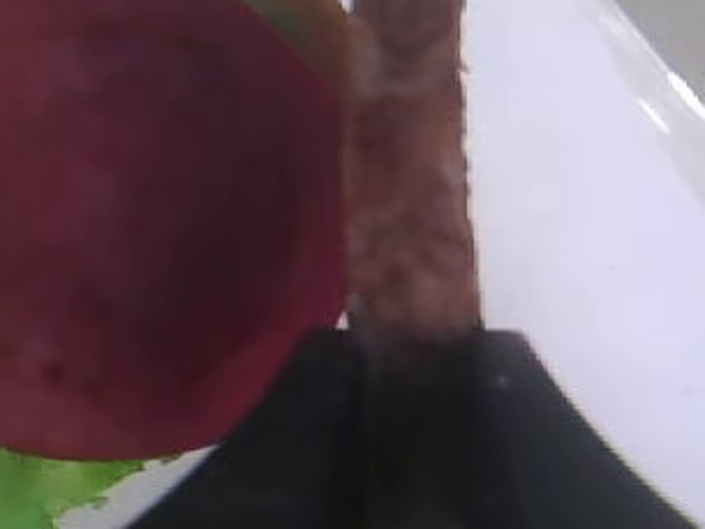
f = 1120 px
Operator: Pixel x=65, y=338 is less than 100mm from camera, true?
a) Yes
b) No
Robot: b
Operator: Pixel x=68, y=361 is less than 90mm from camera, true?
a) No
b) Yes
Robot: a
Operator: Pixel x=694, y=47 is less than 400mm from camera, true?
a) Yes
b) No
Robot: a
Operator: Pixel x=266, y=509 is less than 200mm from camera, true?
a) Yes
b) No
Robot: a
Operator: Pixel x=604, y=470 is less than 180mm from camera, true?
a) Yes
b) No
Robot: a
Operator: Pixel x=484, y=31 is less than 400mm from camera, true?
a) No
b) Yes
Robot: b
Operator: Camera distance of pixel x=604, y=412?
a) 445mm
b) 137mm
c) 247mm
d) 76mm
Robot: c
